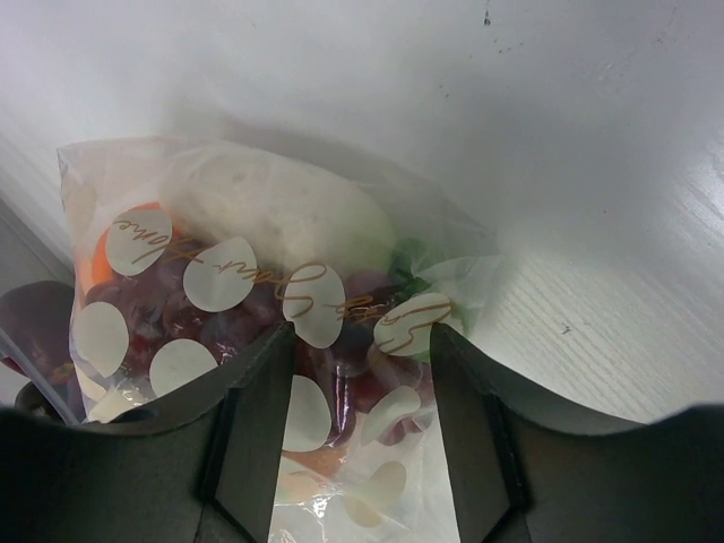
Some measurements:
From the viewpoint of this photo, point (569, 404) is 8 centimeters away.
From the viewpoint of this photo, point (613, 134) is 15 centimeters away.
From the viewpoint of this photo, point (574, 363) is 18 centimeters away.
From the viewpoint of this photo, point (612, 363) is 17 centimeters away.
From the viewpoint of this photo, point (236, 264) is 16 centimeters away.
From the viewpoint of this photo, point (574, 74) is 15 centimeters away.
